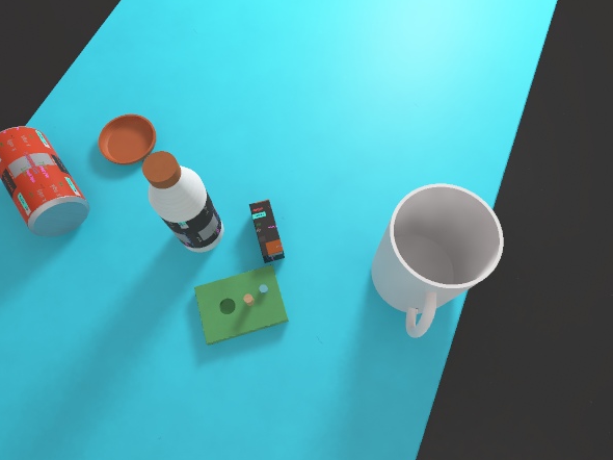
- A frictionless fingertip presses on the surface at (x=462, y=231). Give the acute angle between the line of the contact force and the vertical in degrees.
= 89
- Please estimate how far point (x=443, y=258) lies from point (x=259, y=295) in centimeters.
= 21.2
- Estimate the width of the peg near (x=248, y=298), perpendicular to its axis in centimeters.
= 0.9
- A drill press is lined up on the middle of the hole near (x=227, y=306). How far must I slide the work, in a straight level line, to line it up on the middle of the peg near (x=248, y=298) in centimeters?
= 2.5
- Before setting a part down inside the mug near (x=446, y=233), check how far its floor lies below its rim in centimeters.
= 11.8
